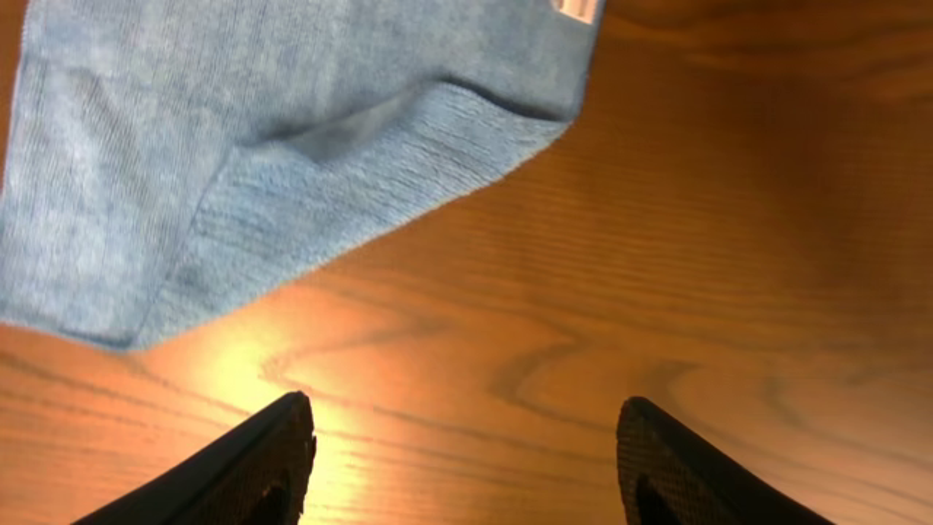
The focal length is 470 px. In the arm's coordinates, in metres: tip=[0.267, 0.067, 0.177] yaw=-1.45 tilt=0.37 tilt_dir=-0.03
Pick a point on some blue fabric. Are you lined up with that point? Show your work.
Blue fabric: at (244, 130)
Going straight down, the gripper lands at: (445, 299)
Offset right in the picture ≈ -0.116 m
Offset up in the picture ≈ 0.098 m
Picture right, in the arm's axes = (cos(yaw), sin(yaw)) = (cos(-1.45), sin(-1.45)) = (0.121, -0.993)
Picture up, in the arm's axes = (-sin(yaw), cos(yaw)) = (0.993, 0.121)
Move = offset right × picture right + offset up × picture up = -0.116 × (0.121, -0.993) + 0.098 × (0.993, 0.121) = (0.083, 0.127) m
Target = tip + move = (0.267, 0.067) + (0.083, 0.127) = (0.350, 0.194) m
Length of the move = √(0.083² + 0.127²) = 0.152 m
Lined up (within 0.02 m)? 0.152 ≥ 0.02, so no
